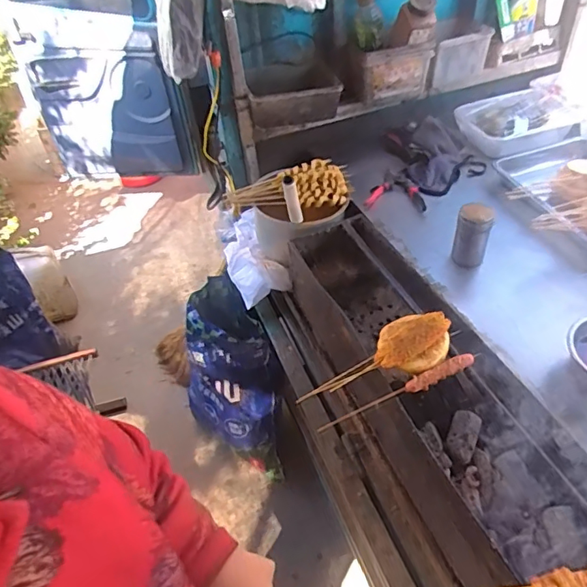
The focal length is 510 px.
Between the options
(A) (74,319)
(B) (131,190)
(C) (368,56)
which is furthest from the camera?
(B) (131,190)

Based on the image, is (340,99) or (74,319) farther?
(74,319)

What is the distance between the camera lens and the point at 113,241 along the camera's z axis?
7.557 feet

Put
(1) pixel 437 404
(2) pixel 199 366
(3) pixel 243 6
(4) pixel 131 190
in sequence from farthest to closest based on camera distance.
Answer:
(4) pixel 131 190 → (2) pixel 199 366 → (3) pixel 243 6 → (1) pixel 437 404

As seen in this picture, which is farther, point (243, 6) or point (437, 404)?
point (243, 6)

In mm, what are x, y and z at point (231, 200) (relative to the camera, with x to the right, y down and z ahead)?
(-147, -219, 1201)

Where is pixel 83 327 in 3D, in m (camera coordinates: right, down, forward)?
(-0.806, 0.129, 1.951)

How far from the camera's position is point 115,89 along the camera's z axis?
185.6 centimetres

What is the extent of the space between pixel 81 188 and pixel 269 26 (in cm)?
174.5

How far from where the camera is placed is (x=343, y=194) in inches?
47.42

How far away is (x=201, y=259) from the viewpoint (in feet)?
7.142

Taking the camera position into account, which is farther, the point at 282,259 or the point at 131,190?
the point at 131,190

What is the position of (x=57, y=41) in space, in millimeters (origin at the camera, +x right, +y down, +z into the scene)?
(-795, -850, 1717)

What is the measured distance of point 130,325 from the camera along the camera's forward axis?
197.5 centimetres

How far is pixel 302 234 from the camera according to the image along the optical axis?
1.141 metres

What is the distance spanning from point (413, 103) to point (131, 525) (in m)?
1.272

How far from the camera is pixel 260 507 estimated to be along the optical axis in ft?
4.933

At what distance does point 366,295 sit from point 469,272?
0.221 meters

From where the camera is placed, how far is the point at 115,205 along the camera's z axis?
249.7 centimetres

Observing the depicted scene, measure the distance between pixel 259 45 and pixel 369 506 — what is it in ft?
3.436

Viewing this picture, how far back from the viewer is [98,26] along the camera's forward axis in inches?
64.78

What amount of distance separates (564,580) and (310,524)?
0.956m

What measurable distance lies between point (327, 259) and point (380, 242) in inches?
5.12
